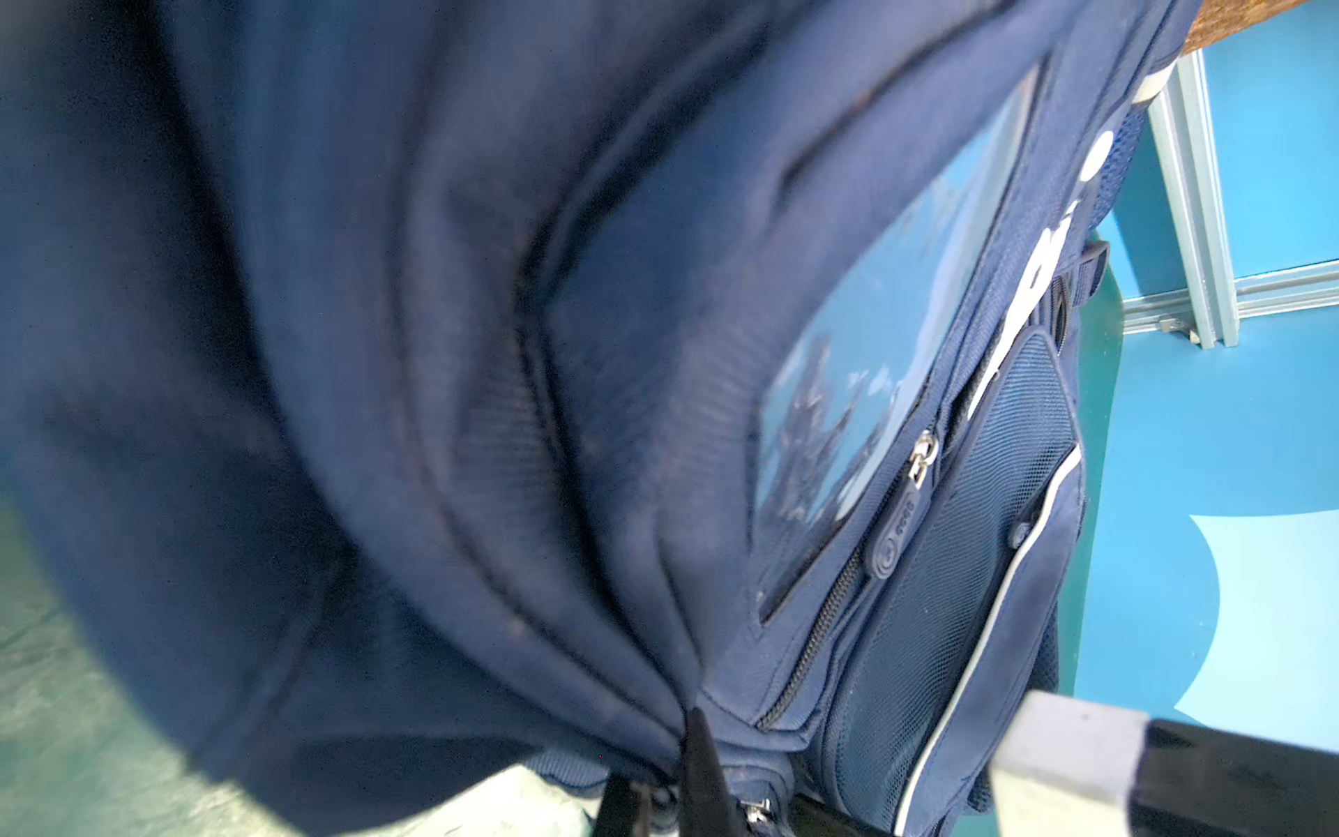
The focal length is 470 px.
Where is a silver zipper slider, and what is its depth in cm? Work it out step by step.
Location: (895, 533)
Opposite edges: (874, 576), (936, 437)
Apparent span = sqrt((936 - 874)^2 + (576 - 437)^2) = 152 px
Real span: about 5.0 cm
Distance from the camera = focal length * real span / apparent span = 470 * 5.0 / 152 = 15.5 cm
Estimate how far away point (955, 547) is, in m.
0.19
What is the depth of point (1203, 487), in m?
0.48
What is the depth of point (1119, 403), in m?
0.54
